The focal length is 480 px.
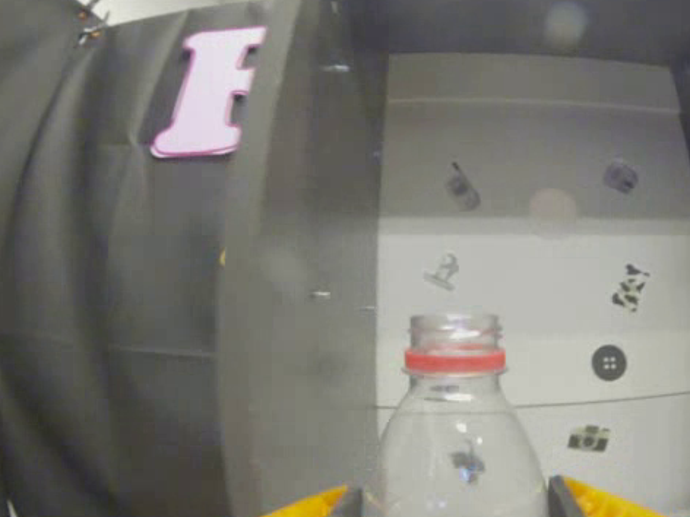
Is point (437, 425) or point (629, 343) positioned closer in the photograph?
point (437, 425)

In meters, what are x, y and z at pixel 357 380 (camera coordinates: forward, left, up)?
(0.381, -0.007, -0.116)

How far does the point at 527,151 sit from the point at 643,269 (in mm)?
200

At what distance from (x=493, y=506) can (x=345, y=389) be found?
9.43 inches

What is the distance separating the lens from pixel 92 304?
0.747 meters

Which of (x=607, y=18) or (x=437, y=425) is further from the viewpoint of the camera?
(x=607, y=18)

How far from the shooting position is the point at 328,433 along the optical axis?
28.8 cm

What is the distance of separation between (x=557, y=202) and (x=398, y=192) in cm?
17.5

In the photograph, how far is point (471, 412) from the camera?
0.397ft

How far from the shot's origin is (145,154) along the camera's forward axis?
824 mm

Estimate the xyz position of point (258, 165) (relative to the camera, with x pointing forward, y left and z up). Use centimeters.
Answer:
(20.6, 4.1, 4.7)

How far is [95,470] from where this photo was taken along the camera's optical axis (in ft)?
2.239

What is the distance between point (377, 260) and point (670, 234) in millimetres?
328

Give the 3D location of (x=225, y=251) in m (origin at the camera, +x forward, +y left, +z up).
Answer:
(0.199, 0.052, 0.003)

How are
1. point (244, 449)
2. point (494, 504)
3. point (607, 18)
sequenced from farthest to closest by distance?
point (607, 18) > point (244, 449) > point (494, 504)

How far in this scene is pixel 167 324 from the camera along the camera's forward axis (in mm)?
720

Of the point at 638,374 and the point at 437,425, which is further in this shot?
the point at 638,374

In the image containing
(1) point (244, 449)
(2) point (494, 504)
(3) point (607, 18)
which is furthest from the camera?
(3) point (607, 18)

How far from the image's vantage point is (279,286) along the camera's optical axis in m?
0.227

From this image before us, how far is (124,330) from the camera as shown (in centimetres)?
72.8

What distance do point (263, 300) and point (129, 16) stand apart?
2081mm

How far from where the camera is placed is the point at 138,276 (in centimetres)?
75.0

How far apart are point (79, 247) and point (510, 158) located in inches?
29.79
